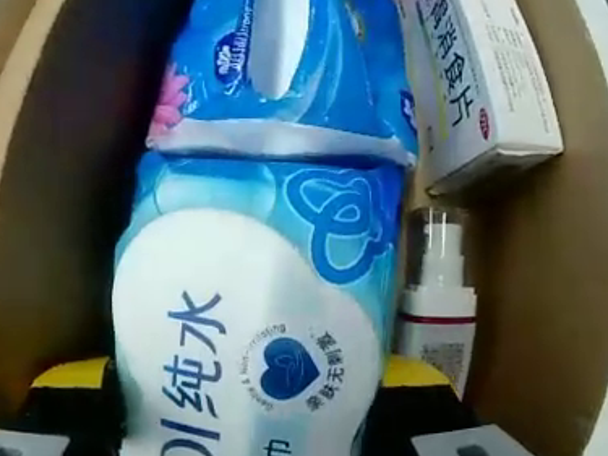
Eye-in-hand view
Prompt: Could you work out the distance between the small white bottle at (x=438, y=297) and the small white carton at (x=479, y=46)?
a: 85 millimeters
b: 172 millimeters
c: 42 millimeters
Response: a

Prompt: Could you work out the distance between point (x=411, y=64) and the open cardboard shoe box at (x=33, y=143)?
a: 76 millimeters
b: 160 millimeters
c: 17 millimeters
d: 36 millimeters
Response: b

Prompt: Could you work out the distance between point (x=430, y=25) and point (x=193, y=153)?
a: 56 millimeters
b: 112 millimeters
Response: b

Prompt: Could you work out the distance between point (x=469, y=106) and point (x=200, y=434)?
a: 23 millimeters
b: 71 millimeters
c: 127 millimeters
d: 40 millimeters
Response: c

